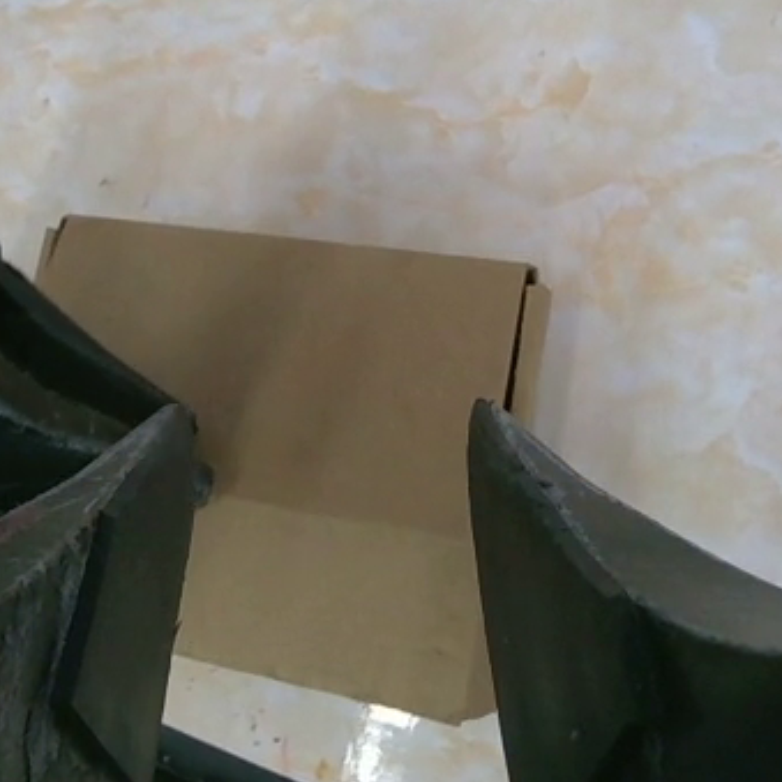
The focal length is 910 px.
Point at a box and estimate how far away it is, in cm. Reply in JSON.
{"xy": [333, 363], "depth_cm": 28.3}
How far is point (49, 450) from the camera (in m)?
0.212
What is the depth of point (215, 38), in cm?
40.2
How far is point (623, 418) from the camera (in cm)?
32.1
